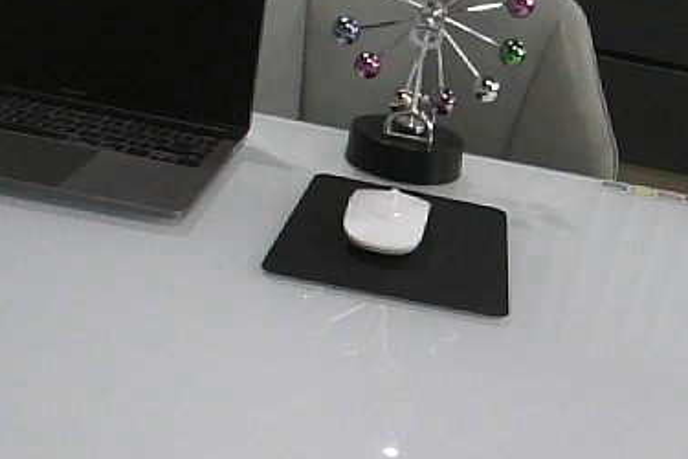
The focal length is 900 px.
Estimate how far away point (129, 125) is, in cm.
74.6
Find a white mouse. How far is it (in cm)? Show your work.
Position in the image: (384, 219)
Endpoints: (348, 210), (422, 231)
Size in the image = √((422 - 348)² + (231 - 210)²) = 77 px
Physical size ≈ 5.5 cm
Depth = focal length · physical size / size in the image = 900 · 5.5 / 77 = 64.3 cm
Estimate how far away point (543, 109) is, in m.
1.004
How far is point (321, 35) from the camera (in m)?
1.016
